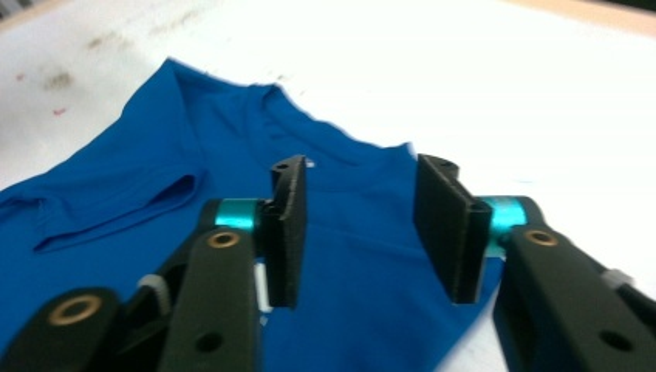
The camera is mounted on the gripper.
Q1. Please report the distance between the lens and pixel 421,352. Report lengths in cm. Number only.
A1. 15.8

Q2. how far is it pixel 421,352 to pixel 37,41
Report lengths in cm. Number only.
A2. 51.6

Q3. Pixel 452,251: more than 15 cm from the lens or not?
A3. no

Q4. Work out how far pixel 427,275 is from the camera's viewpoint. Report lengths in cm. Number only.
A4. 17.9

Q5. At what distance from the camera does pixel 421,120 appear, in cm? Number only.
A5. 25.2

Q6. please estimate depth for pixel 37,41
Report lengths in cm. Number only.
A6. 39.4

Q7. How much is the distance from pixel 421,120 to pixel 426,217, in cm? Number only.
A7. 16.8

